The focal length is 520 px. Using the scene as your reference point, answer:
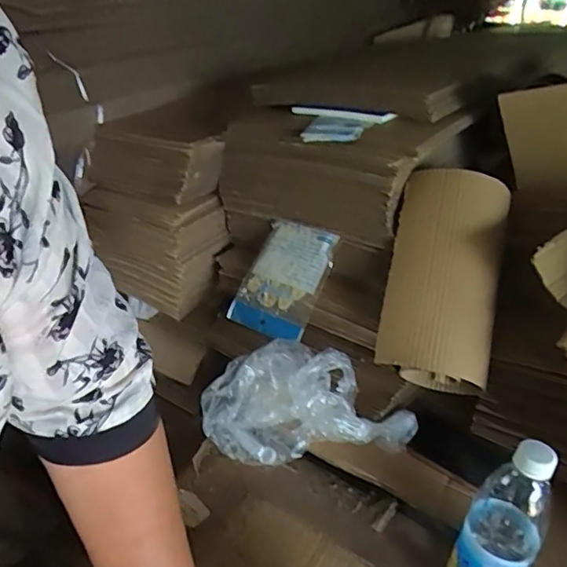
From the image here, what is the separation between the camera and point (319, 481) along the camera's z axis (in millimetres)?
677

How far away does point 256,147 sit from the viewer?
2.860ft

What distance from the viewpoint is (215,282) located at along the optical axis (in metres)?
0.889

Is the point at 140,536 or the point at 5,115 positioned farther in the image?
the point at 140,536

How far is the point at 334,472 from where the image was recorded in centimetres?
68.7

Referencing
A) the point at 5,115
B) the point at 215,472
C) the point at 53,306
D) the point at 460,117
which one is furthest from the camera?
the point at 460,117

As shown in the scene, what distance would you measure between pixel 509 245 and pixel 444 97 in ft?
0.749

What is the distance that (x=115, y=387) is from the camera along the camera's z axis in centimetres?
37.6

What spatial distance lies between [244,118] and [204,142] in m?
0.085

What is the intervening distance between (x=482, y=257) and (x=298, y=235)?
0.266 meters

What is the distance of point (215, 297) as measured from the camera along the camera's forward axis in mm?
883

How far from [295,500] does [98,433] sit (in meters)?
0.357

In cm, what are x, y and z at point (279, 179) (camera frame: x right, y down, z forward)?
(-0.7, -16.5, 82.9)

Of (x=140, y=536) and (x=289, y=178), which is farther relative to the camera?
(x=289, y=178)

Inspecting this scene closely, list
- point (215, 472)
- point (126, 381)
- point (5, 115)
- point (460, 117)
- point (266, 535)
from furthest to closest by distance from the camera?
point (460, 117) > point (215, 472) > point (266, 535) > point (126, 381) > point (5, 115)

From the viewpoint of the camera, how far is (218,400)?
2.252 feet

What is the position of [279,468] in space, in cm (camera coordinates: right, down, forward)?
(-0.6, 24.3, 68.6)

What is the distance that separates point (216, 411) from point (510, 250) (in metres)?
0.440

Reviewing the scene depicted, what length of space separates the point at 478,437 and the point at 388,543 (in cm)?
17.8

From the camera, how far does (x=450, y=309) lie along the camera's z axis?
0.621 meters

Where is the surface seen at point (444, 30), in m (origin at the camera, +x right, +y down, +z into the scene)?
(0.556, -0.876, 1.808)

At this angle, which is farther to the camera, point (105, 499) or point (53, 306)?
point (105, 499)

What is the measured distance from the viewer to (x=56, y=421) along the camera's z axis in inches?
14.62
